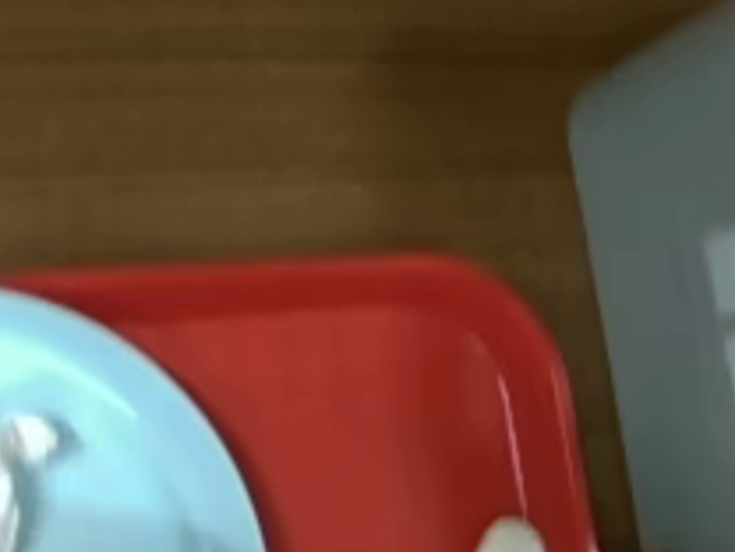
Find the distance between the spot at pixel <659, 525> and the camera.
The spot at pixel <659, 525> sits about 38.7 centimetres away.
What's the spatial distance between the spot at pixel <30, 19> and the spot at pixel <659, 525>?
They're about 26.0 centimetres apart.
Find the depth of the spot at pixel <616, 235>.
Roughly 40.5 centimetres.
